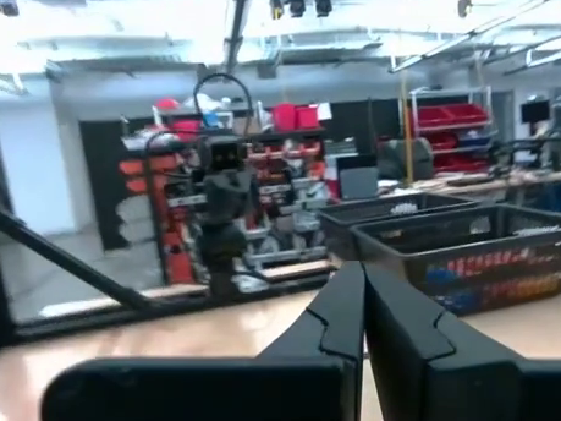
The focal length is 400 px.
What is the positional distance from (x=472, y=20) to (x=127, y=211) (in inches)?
165.49

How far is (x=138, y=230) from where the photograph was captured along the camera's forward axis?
111.86 inches

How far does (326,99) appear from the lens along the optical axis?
4.616 meters

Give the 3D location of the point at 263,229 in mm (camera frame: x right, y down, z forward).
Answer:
(-98, 117, 2469)

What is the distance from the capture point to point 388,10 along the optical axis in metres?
4.196

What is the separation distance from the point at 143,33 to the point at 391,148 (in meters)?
2.720

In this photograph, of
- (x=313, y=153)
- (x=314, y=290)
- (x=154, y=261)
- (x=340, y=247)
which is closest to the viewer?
(x=340, y=247)

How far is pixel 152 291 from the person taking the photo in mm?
842

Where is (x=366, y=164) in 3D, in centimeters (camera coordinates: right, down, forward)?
(52.5, -27.9, 236.3)

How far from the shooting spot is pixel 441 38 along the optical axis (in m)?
4.467

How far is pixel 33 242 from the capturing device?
695 millimetres

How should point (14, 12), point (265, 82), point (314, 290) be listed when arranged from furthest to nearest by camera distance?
point (265, 82)
point (14, 12)
point (314, 290)

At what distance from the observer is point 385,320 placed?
7.4 centimetres

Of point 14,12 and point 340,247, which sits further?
point 14,12

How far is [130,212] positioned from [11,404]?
7.949ft

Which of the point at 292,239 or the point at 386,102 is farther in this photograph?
the point at 386,102

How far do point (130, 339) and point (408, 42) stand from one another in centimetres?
475.8

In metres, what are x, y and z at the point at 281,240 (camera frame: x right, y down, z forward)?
(0.015, 0.187, 2.486)

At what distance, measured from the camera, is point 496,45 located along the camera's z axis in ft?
15.425

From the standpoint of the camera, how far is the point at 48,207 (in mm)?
4295

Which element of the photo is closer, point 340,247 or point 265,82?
point 340,247

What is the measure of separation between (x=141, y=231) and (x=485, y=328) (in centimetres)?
281.9

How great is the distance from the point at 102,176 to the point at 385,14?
336.1cm
